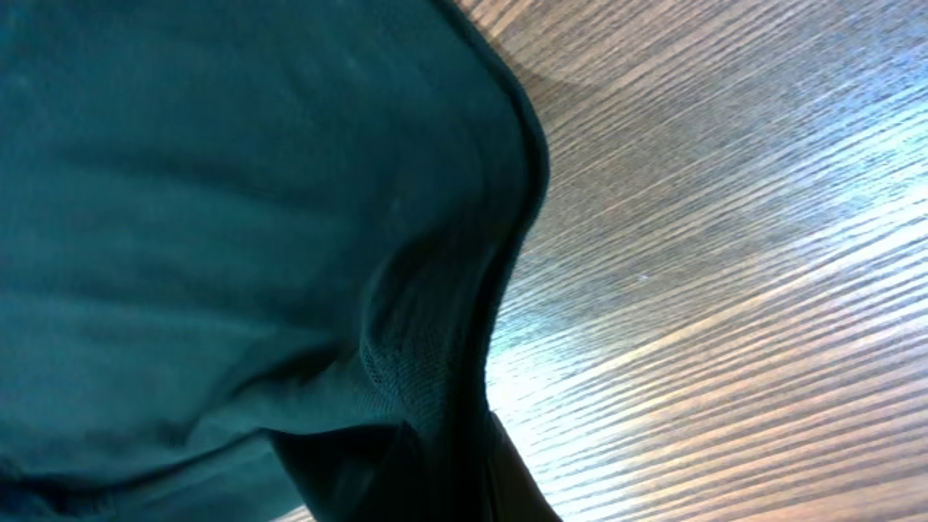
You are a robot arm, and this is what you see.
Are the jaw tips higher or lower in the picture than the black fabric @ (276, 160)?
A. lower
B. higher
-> A.
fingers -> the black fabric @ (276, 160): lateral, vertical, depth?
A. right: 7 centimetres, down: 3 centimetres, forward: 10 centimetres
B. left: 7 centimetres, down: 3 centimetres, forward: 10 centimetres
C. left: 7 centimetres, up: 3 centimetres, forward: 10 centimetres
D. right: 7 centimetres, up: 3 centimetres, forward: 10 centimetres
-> C.
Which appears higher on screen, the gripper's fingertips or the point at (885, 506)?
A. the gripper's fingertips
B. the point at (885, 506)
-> A.
